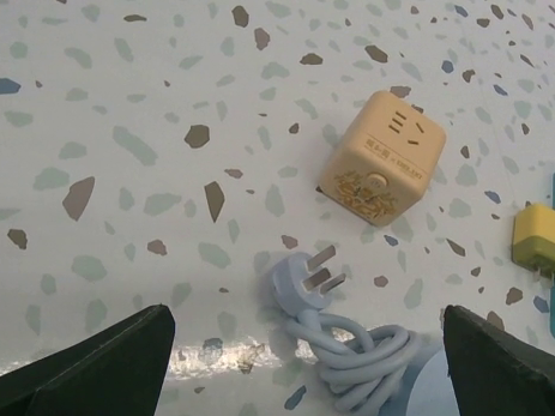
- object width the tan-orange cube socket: 6 cm
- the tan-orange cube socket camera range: 27 cm
